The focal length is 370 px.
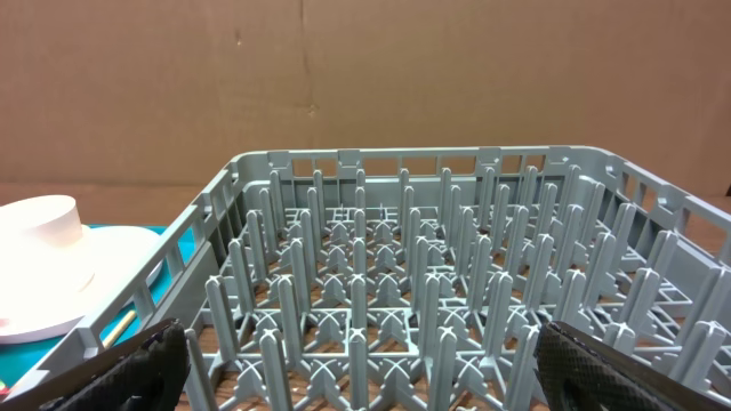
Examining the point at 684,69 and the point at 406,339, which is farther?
the point at 684,69

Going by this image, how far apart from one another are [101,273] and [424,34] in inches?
19.83

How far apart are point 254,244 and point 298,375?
139mm

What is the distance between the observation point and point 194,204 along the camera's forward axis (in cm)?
35.7

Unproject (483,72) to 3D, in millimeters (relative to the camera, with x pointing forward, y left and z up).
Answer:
(538, -177, 191)

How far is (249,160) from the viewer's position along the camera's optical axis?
1.612 feet

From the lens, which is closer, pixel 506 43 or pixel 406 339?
pixel 406 339

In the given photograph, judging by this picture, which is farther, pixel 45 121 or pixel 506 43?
pixel 45 121

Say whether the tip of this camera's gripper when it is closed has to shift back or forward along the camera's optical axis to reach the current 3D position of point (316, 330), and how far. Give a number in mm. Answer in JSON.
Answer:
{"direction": "forward", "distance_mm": 237}

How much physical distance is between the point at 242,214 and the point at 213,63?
0.256 meters

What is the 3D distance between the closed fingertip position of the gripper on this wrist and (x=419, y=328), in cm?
21.2

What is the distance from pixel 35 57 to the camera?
58.3cm

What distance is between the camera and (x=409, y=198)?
452 mm

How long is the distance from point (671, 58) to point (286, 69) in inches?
21.55

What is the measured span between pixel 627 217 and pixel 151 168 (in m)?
0.716

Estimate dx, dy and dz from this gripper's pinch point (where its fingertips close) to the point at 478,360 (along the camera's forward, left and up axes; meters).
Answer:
(0.194, -0.091, -0.088)

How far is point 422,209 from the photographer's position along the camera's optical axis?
514 millimetres

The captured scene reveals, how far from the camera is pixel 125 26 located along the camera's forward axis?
550 millimetres

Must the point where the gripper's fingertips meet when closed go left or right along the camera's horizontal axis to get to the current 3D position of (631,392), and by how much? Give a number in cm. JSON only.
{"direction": "right", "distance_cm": 4.7}

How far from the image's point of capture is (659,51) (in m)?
0.509

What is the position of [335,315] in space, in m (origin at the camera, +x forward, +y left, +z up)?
(0.334, 0.024, -0.101)

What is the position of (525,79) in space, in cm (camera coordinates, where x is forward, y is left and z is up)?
(53.7, -23.9, 18.2)

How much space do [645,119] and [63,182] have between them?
0.990 meters

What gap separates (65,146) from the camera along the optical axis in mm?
648

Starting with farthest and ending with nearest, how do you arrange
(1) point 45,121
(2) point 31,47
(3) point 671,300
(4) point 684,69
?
(1) point 45,121 → (2) point 31,47 → (4) point 684,69 → (3) point 671,300

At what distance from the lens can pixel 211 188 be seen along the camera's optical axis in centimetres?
39.1

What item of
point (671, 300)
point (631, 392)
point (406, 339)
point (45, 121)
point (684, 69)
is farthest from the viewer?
point (45, 121)
